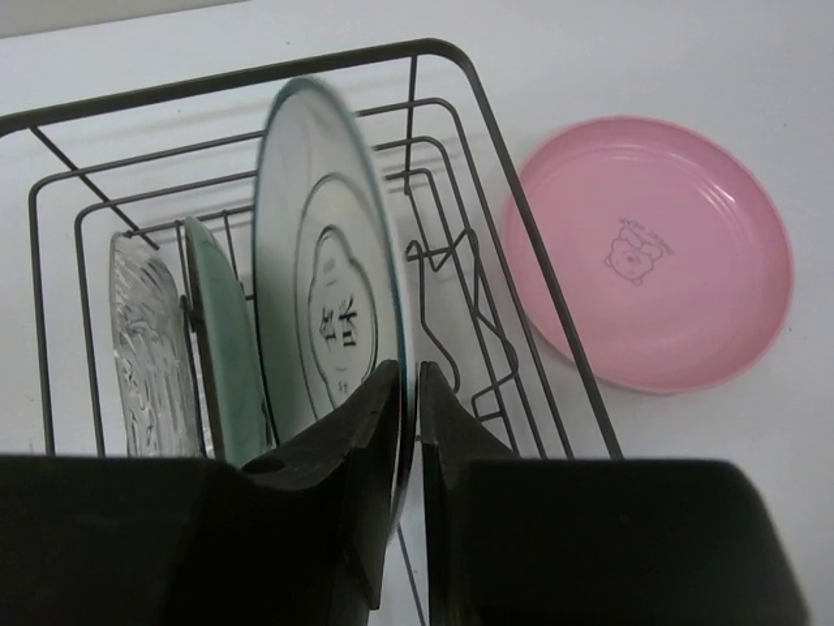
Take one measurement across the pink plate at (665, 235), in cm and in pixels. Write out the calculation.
Actual size ≈ 19.6 cm
Edges: (619, 118), (720, 381)
Size in pixels = sqrt((720 - 619)^2 + (381 - 118)^2) = 282 px
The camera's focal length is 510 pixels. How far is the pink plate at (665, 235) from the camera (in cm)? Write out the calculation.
Distance from the camera = focal length * actual size / size in pixels = 510 * 19.6 / 282 = 35.4 cm
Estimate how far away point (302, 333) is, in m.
0.227
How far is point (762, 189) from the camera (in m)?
0.354
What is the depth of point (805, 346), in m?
0.350
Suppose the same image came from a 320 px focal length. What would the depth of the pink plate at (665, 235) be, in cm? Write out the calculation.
Distance from the camera = focal length * actual size / size in pixels = 320 * 19.6 / 282 = 22.2 cm
